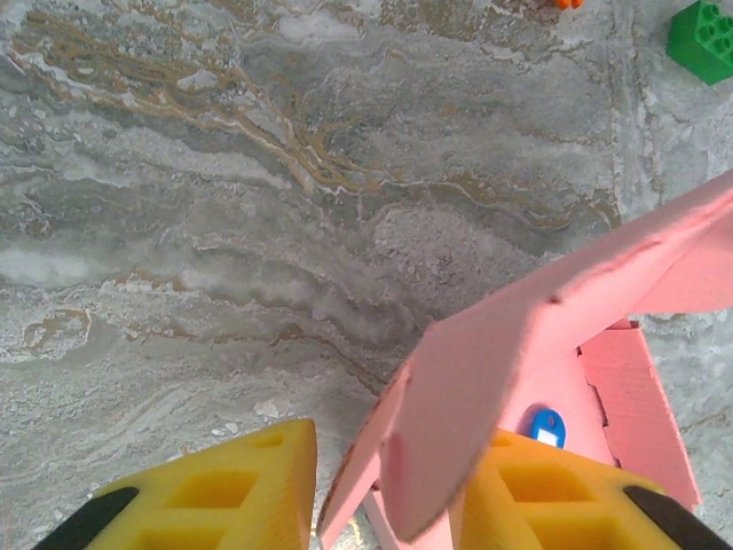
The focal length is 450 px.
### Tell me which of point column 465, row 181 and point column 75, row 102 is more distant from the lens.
point column 465, row 181

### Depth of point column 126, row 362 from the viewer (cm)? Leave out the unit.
17.3

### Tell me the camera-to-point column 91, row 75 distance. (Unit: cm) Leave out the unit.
17.5

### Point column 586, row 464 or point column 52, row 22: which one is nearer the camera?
point column 586, row 464

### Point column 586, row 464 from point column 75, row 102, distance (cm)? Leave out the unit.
20.6

